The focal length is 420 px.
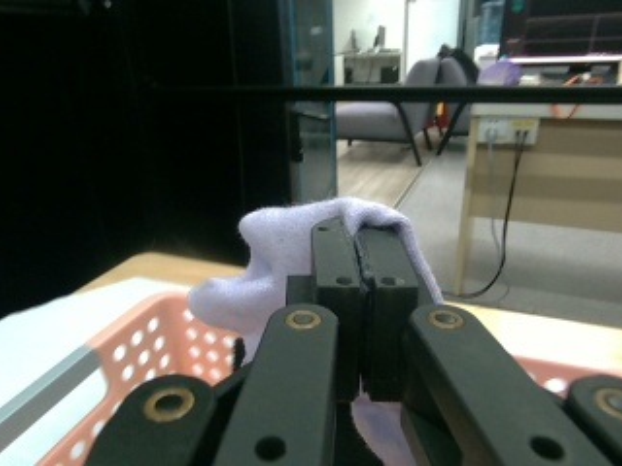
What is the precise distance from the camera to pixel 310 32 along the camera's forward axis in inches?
60.43

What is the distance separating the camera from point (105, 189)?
137.6 centimetres

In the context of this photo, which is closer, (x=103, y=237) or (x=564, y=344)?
(x=564, y=344)

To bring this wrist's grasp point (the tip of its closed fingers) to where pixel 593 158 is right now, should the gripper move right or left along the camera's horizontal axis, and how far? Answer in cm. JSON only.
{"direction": "right", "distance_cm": 81.9}

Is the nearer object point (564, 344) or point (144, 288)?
point (564, 344)

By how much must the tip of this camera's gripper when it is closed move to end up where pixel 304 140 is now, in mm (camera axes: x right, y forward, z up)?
(-35, 1475, 353)

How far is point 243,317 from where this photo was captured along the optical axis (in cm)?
14.6

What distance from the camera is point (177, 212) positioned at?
151.5cm

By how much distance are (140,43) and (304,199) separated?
777mm

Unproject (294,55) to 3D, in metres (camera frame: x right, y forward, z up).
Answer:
(-0.055, 1.419, 0.599)

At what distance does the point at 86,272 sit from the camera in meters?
1.386

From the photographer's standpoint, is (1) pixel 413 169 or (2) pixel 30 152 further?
(1) pixel 413 169

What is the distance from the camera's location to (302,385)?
57 millimetres

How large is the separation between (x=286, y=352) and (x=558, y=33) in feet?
5.904

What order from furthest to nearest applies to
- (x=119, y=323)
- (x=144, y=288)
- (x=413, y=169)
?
(x=413, y=169), (x=144, y=288), (x=119, y=323)

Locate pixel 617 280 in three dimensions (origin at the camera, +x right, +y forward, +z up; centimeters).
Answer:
(120.0, 162.9, -18.7)

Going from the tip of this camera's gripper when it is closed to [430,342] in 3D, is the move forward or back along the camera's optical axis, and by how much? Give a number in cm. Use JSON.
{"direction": "back", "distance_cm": 4.6}

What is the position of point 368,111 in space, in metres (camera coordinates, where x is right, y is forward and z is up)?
(0.431, 3.162, 0.912)

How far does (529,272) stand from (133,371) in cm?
178.4

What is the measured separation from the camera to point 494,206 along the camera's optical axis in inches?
54.30

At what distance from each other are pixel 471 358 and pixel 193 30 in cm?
133.2

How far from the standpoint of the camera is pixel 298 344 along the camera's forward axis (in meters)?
0.065

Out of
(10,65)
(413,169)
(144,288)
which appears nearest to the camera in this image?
(144,288)

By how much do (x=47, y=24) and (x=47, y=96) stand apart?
0.610ft

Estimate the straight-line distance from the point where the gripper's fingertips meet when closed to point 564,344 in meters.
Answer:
0.341

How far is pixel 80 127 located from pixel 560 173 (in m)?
1.455

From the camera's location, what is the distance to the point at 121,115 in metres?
1.299
